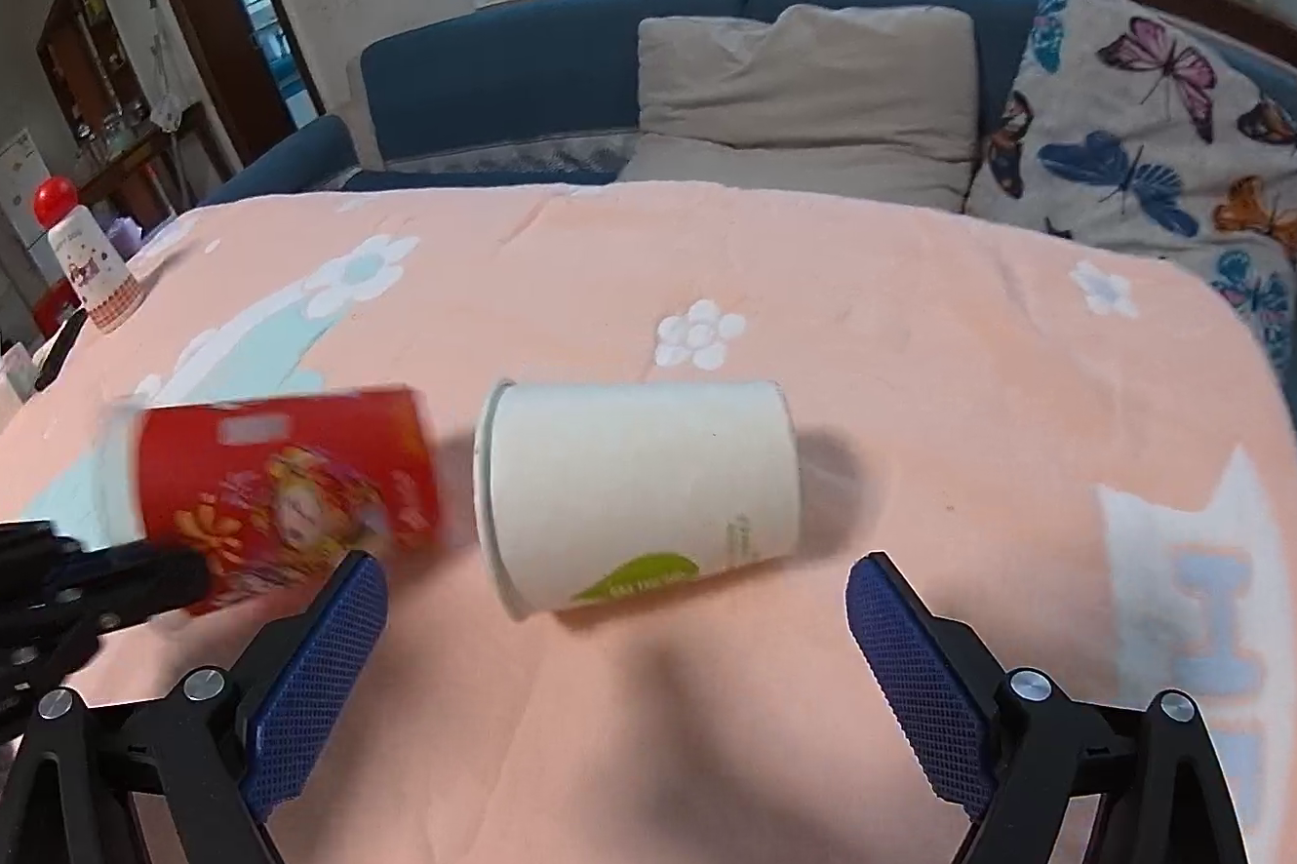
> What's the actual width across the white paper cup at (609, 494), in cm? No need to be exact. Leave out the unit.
6
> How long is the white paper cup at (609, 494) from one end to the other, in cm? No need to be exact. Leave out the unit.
8
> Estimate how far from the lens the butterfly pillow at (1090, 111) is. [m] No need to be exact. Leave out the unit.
0.57
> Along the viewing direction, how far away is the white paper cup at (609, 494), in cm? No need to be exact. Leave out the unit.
15
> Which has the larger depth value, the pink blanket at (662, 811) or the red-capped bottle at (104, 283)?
red-capped bottle
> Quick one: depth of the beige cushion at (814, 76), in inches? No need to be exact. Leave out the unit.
31
